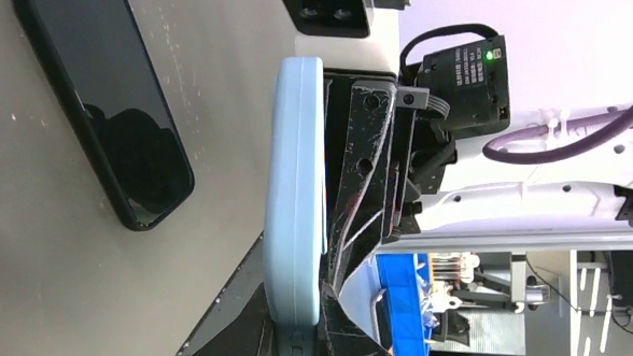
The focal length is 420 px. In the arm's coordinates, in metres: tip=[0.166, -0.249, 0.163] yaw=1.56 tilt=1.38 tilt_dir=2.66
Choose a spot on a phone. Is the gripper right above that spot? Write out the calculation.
Phone: pixel (79, 23)
Going straight down, the gripper lands at: (23, 300)
Gap right in the picture ~ 0.000 m
Gap up in the picture ~ 0.153 m
Picture right, in the arm's axes = (cos(yaw), sin(yaw)) = (cos(1.56), sin(1.56)) = (0.011, 1.000)
Picture up, in the arm's axes = (-sin(yaw), cos(yaw)) = (-1.000, 0.011)
Move = gap right * picture right + gap up * picture up = 0.000 * (0.011, 1.000) + 0.153 * (-1.000, 0.011) = (-0.153, 0.002) m
New position = tip + move = (0.166, -0.249) + (-0.153, 0.002) = (0.013, -0.247) m
Distance to move = sqrt((-0.153)**2 + 0.002**2) = 0.153 m
Lined up (within 0.02 m)? 0.153 >= 0.02, so no
